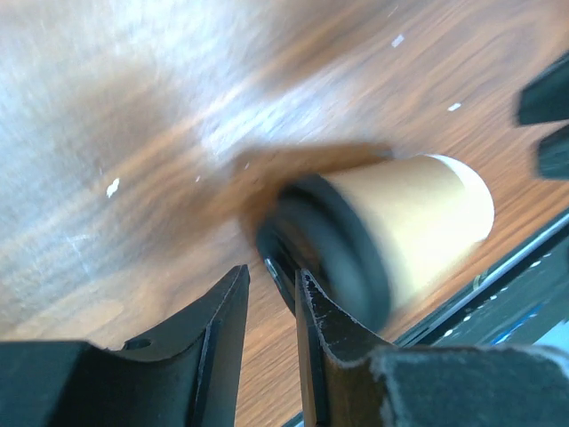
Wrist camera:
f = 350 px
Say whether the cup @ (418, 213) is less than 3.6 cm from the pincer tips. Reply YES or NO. NO
